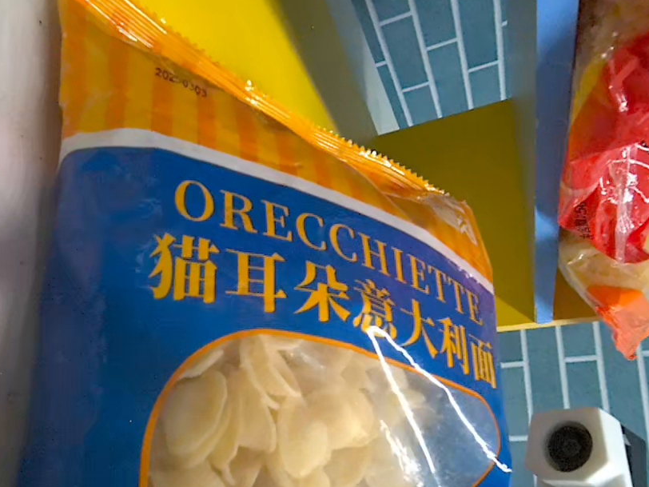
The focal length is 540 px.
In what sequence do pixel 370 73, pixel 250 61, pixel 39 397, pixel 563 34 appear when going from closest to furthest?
pixel 39 397
pixel 563 34
pixel 250 61
pixel 370 73

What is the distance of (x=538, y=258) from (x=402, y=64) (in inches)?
17.33

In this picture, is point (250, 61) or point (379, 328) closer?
point (379, 328)

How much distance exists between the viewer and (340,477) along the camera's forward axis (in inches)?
5.58

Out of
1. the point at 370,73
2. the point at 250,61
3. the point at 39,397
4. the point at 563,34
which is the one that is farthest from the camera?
the point at 370,73

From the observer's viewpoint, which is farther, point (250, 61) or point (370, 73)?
point (370, 73)

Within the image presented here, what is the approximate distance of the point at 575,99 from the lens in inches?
8.98

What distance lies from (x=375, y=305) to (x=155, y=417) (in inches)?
3.16

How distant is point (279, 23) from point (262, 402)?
249 mm

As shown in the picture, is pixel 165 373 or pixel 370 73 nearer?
pixel 165 373

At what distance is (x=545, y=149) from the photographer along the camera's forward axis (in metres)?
0.27

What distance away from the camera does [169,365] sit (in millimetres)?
124

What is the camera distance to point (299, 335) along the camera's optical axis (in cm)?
15.0

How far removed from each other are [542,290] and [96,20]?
33.5 cm

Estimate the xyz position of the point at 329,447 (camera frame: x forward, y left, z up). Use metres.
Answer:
(0.143, -0.001, -0.053)

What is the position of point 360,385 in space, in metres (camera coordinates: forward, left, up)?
(0.158, -0.010, -0.040)

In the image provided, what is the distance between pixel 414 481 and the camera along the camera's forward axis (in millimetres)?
161

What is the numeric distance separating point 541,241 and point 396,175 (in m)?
0.15

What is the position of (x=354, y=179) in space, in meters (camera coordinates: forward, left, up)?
(0.193, -0.008, 0.018)

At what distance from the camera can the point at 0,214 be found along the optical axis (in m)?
0.13

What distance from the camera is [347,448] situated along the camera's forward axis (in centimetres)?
14.7

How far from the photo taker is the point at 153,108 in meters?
0.15

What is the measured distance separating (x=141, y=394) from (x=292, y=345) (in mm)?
45
